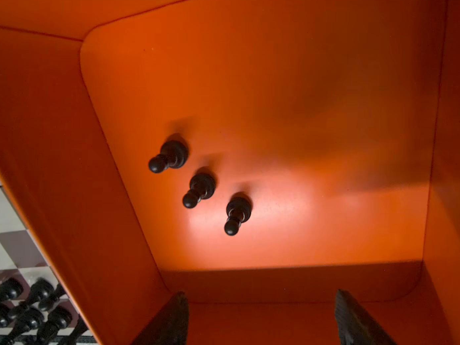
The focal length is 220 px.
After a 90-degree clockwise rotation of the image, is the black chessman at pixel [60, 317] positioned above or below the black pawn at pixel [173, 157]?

above

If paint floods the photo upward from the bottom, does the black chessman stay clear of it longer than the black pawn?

no

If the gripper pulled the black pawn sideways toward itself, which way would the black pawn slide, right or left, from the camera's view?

right

